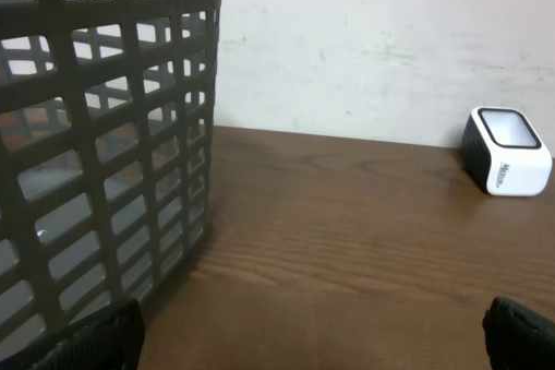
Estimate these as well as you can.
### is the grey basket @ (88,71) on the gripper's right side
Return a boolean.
False

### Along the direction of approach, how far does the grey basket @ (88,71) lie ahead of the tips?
3.4in.

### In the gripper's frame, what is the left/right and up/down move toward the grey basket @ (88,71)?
Left: 3.7in, then up: 2.1in.

